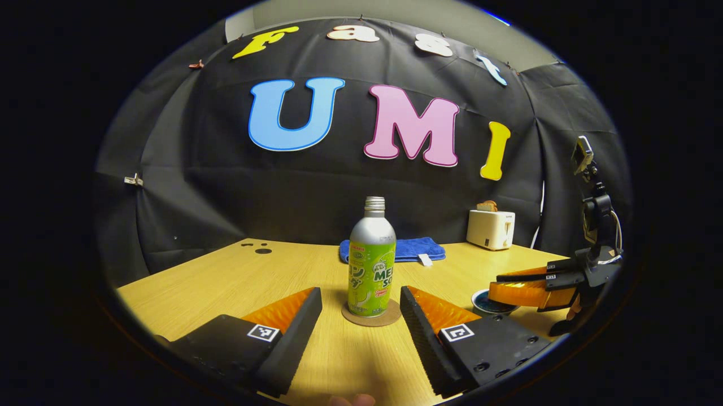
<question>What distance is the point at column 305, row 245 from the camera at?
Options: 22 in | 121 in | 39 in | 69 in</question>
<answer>22 in</answer>
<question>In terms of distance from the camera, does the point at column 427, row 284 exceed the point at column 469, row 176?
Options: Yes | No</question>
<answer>No</answer>
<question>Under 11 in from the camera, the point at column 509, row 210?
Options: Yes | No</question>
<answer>No</answer>
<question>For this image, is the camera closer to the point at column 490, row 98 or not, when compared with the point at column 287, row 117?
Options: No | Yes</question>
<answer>No</answer>
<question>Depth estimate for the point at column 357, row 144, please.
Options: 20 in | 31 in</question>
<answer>20 in</answer>
